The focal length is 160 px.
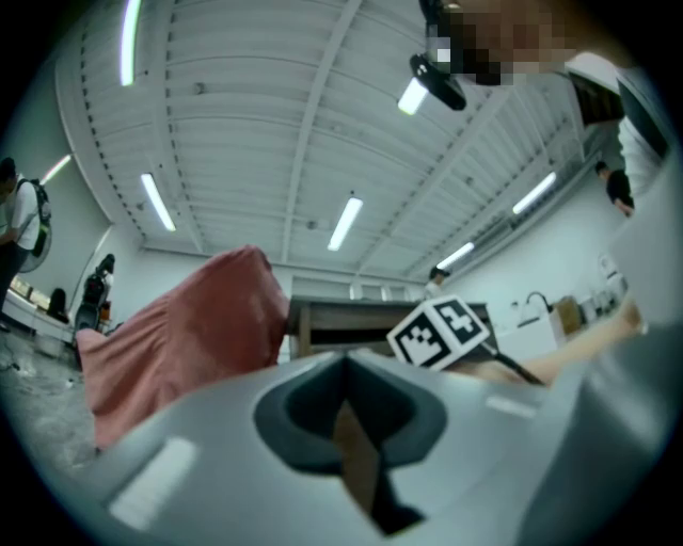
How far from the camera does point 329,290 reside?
12.985 feet

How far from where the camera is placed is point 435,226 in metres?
3.08

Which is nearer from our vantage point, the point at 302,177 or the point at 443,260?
the point at 302,177

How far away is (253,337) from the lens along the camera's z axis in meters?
0.35

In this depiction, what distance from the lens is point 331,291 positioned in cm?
396.2

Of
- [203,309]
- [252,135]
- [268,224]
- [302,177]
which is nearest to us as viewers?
[203,309]

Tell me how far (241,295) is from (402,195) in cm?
279.0

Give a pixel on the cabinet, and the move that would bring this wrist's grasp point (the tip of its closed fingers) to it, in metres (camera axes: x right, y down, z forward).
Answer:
[343,319], offset (-0.007, 0.043, 0.216)

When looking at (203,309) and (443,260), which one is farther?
(443,260)

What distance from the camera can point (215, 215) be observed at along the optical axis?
7.748ft

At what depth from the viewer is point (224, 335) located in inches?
11.36

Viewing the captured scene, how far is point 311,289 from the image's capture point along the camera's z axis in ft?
12.33

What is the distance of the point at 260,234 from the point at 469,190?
4.02 m

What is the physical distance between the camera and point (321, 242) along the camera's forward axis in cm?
336.1

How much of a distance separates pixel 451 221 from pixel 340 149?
2.68m

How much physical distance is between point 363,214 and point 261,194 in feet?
5.69

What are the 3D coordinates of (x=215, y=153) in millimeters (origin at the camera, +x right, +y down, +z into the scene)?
(-1685, -1594, 1475)

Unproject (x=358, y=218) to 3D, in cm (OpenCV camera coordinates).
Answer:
(28.2, -101.0, 282.3)
